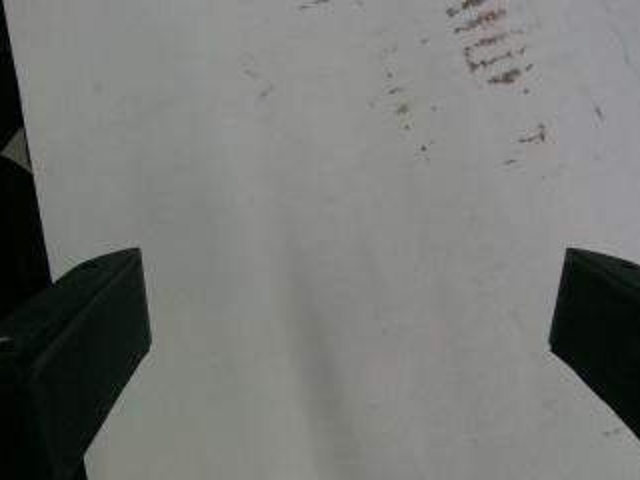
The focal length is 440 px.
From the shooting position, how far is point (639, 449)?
0.186 m

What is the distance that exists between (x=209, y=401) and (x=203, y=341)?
0.087 ft

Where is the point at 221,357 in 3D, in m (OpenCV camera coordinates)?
(-0.045, 0.053, 0.195)

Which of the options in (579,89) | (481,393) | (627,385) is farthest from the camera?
(579,89)

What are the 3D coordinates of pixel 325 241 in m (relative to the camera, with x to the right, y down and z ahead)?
(0.002, 0.000, 0.203)

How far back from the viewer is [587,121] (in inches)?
8.33

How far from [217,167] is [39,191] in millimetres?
89

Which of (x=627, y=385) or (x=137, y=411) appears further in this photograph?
(x=137, y=411)

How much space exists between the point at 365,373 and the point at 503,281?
75 mm

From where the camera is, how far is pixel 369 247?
202 millimetres

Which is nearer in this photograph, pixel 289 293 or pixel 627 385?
pixel 627 385

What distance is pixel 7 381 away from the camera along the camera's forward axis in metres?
0.055

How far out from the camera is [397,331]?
19.6cm

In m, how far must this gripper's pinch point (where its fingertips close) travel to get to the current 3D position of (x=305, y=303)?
0.089

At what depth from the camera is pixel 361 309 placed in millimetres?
197

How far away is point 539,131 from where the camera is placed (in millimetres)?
211

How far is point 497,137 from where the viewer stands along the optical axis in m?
0.211

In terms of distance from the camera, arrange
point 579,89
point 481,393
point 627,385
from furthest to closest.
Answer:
point 579,89
point 481,393
point 627,385

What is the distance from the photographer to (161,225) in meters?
0.205

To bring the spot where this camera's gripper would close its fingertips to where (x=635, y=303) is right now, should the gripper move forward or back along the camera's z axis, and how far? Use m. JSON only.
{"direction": "back", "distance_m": 0.038}

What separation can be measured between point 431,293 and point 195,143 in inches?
5.26

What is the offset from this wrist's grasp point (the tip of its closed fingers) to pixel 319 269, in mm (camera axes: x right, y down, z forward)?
(-6, 5, 88)

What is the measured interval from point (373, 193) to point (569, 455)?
141mm

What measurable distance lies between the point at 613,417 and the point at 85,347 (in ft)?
0.691

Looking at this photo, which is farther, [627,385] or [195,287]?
[195,287]

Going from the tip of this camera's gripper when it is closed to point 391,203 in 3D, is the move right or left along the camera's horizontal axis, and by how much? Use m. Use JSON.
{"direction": "right", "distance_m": 0.027}

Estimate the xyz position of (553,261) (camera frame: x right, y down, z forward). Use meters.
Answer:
(0.106, 0.010, 0.200)
